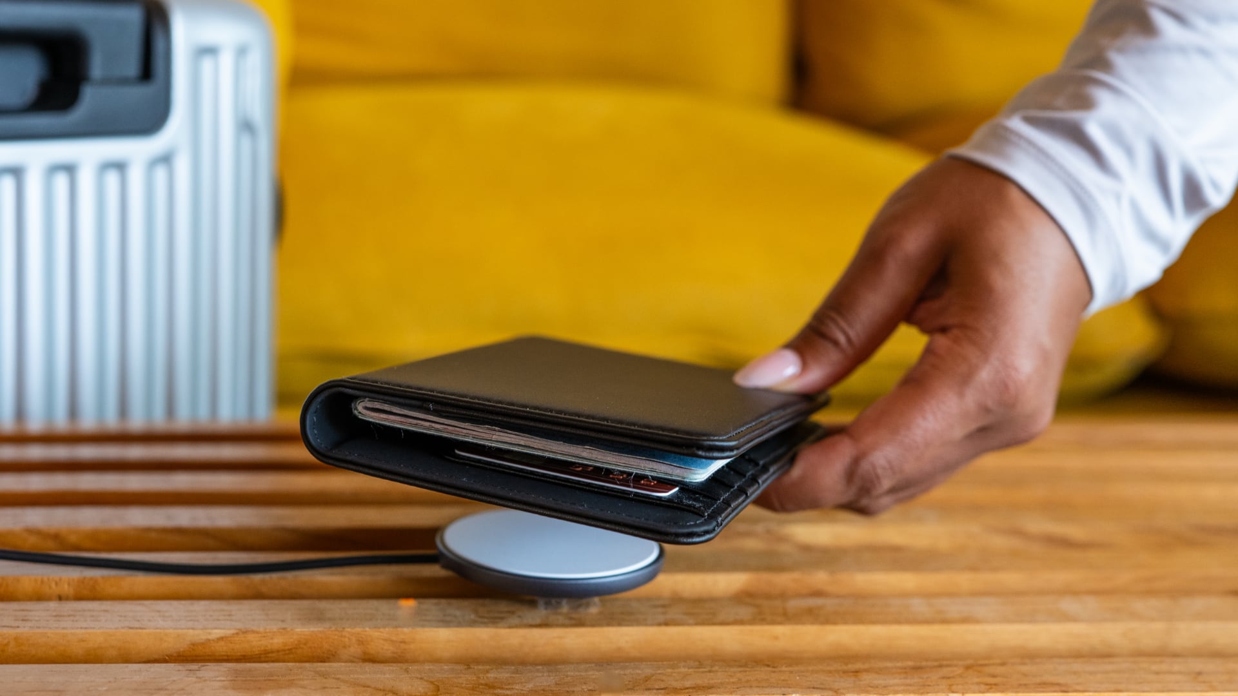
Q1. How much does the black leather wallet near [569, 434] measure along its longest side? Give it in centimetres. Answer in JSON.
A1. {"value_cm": 11.7}

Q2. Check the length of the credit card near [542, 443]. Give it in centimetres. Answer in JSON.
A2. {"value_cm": 8.2}

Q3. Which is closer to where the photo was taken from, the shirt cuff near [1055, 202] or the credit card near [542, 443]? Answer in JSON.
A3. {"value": "credit card"}

